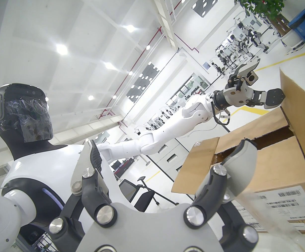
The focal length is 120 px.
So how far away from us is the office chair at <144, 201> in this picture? 1.360m.
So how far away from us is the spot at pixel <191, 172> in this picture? 0.442m.
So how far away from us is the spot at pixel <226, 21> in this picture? 3.859m.
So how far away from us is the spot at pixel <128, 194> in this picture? 1.560m.
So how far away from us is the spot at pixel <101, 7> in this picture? 2.820m.
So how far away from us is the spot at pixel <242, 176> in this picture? 0.075m.
